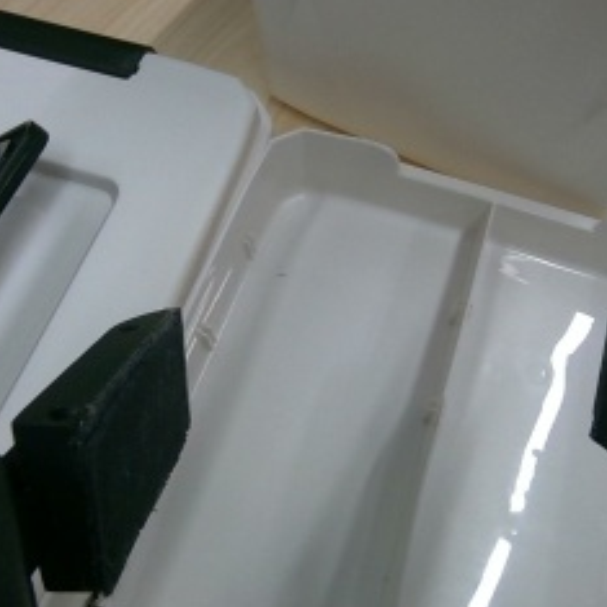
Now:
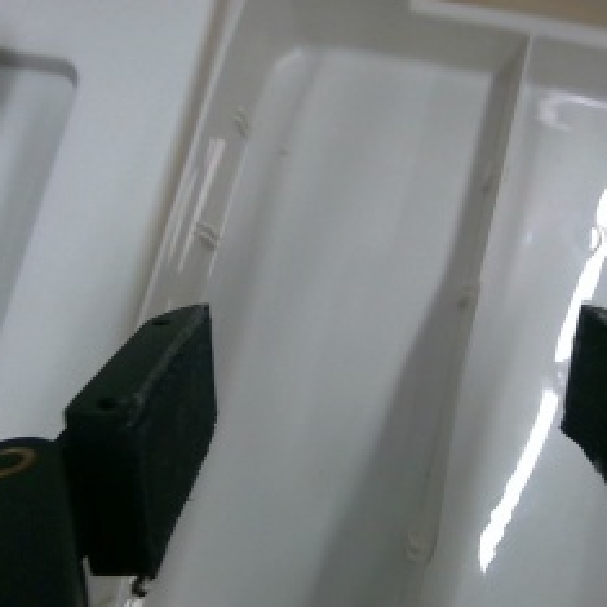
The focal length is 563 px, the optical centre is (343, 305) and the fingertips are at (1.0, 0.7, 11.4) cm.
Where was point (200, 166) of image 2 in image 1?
[212, 275]
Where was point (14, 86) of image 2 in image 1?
[59, 194]
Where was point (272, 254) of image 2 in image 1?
[262, 360]
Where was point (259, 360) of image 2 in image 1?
[239, 455]
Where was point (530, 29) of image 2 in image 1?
[493, 199]
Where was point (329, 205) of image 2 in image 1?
[316, 322]
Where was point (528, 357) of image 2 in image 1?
[482, 475]
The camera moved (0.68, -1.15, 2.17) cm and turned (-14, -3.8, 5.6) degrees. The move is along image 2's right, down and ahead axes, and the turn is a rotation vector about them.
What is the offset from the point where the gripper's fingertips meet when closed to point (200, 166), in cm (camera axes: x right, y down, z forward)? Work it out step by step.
Same point in image 1: (212, 275)
Lens distortion: small
Corrected for the turn = (212, 275) rotated by (14, 3.8, -5.6) degrees = (237, 146)
Disparity in x = 237 - 200 = 37 px
Pixels from centre = 237 - 343 = -106 px
Depth = (focal length · move right - pixels from centre · move ahead) / disparity = (563 · 0.68 - (-106) · 2.17) / 37 = (382.84 - (-230.02)) / 37 = 612.86 / 37 = 16.6 cm
Right of the camera = (x - centre x) · depth / focal length = (200 - 343) · 16.6 / 563 = -4.2 cm
Down from the camera = (y - centre y) · depth / focal length = (166 - 305) · 16.6 / 563 = -4.1 cm
Offset = (right, down, depth) - fingertips = (-4.2, -4.1, 16.6) - (1.0, 0.7, 11.4) = (-5.2, -4.8, 5.2) cm
Would closing now pinch that exact spot? no
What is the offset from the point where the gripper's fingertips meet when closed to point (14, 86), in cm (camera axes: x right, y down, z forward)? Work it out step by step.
Same point in image 1: (59, 194)
Lens distortion: small
Corrected for the turn = (59, 194) rotated by (14, 3.8, -5.6) degrees = (69, 76)
Disparity in x = 69 - 14 = 55 px
Pixels from centre = 69 - 343 = -274 px
Depth = (focal length · move right - pixels from centre · move ahead) / disparity = (563 · 0.68 - (-274) · 2.17) / 55 = (382.84 - (-594.58)) / 55 = 977.42 / 55 = 17.8 cm
Right of the camera = (x - centre x) · depth / focal length = (14 - 343) · 17.8 / 563 = -10.4 cm
Down from the camera = (y - centre y) · depth / focal length = (86 - 305) · 17.8 / 563 = -6.9 cm
Offset = (right, down, depth) - fingertips = (-10.4, -6.9, 17.8) - (1.0, 0.7, 11.4) = (-11.4, -7.6, 6.4) cm
Would closing now pinch that exact spot? no
